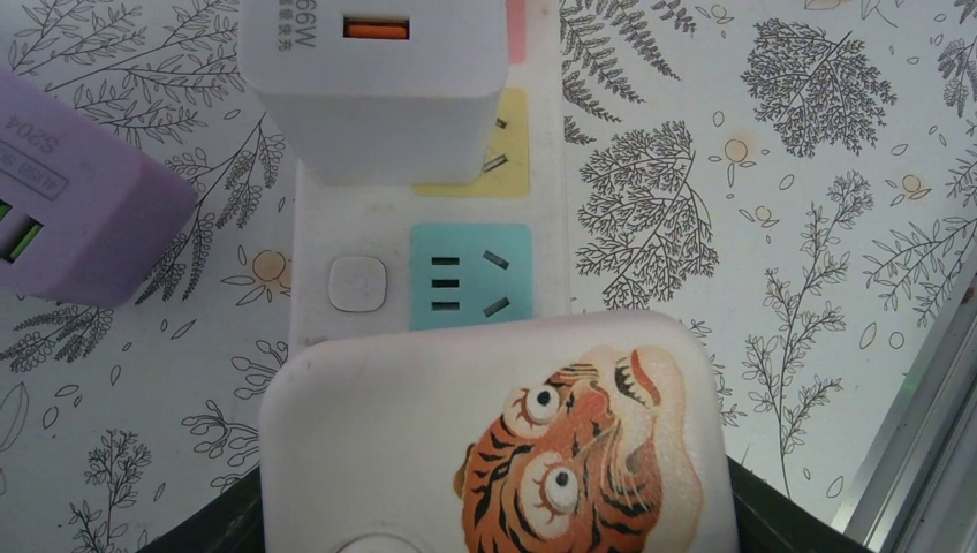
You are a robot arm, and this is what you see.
1. Does forward motion of 1.8 inches put the gripper's fingertips on the far side of the point level with the white power strip at 357,221?
No
2. Is the purple power strip at 96,204 to be moved right or left in the image to line up with the gripper, which stays still?
Right
3. Is the white power strip at 357,221 to the left of the tool center point of the end effector?
Yes
4. Quick one: down or up in the image to get the gripper clear of the white power strip at 357,221?
Down
5. Quick question: up or down in the image to get the gripper away from the purple power strip at 96,204?
Down
